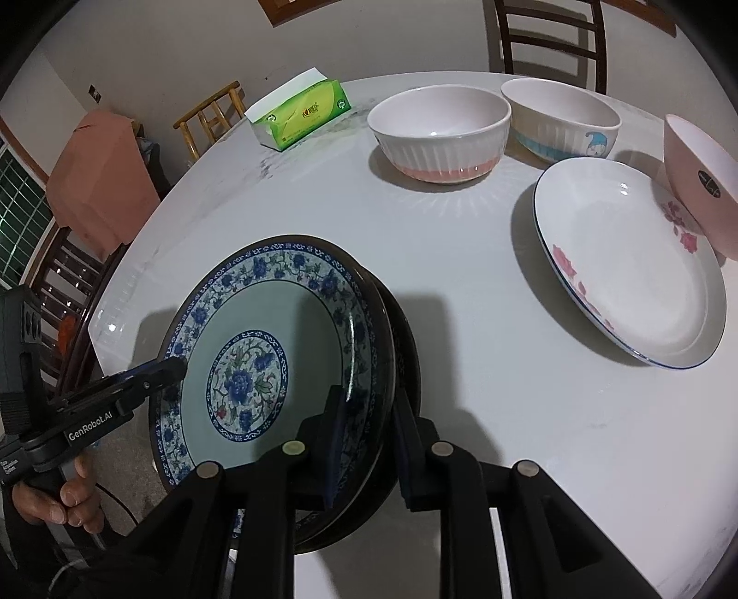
> Which is at a greater distance from the camera, point <145, 343> or point <422, 322>?
Point <145, 343>
> Tell me whether point <213, 468> is closer to the camera than point <278, 344>.
Yes
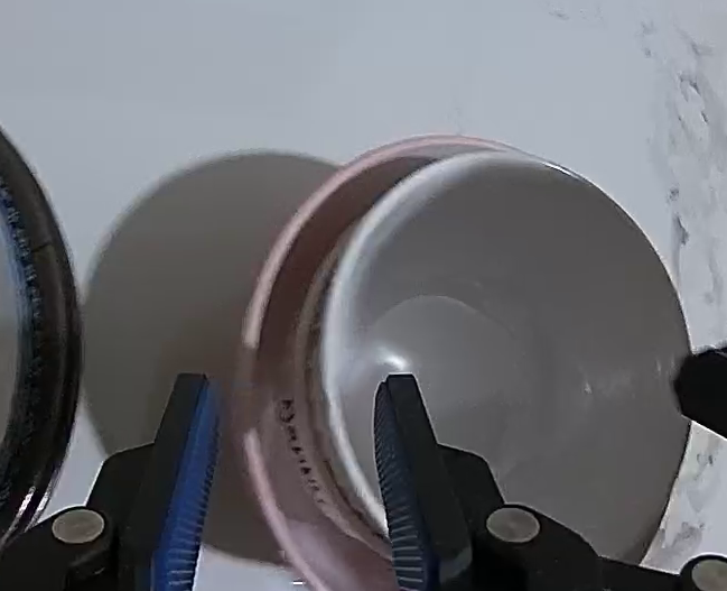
> Which is at a greater distance from the camera, point <556, 499> or point <607, 12>?
Point <607, 12>
> Tell me whether point <697, 394> is closer to the camera than point <567, 216>.
Yes
